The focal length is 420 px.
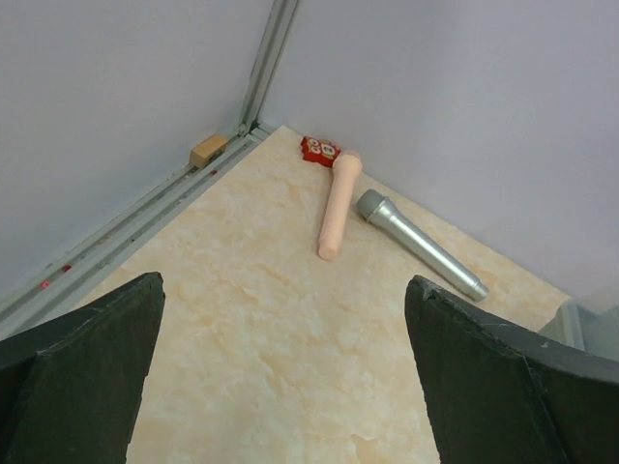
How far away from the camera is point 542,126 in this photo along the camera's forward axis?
2.036ft

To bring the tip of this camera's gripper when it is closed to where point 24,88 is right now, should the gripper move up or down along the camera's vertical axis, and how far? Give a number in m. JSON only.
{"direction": "up", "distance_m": 0.130}

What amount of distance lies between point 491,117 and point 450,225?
0.201 metres

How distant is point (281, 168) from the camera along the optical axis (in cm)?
68.1

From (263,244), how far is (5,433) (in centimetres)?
49.1

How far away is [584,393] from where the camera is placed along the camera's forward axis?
0.209 ft

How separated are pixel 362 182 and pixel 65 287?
1.634 ft

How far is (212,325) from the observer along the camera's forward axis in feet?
1.458

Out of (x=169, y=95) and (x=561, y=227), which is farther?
(x=561, y=227)

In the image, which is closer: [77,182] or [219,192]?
[77,182]

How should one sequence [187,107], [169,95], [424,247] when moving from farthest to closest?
[424,247]
[187,107]
[169,95]

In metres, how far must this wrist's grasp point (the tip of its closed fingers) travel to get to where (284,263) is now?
0.397

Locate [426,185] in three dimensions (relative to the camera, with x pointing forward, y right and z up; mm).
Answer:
(739, 200, 81)

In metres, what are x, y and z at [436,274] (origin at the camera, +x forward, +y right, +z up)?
(0.649, 0.192, -0.064)

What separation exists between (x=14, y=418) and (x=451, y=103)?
68.0 cm

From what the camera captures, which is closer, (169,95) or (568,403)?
(568,403)

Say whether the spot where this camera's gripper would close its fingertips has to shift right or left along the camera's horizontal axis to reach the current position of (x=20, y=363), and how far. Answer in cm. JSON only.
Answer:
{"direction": "left", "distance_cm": 3.9}

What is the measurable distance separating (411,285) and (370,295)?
427mm

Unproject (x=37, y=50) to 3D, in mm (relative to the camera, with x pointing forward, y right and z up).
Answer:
(298, -205, 137)

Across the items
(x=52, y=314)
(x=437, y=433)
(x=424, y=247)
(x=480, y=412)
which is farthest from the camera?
(x=424, y=247)

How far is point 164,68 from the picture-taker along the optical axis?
1.524ft

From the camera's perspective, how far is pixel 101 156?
446mm

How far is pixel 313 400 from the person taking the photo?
43.3cm

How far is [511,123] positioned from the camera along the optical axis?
63.4 centimetres

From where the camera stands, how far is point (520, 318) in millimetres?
658

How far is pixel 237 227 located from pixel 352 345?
0.210 metres

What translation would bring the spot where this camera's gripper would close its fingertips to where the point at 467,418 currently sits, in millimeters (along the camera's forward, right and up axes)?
(-48, 48, -25)
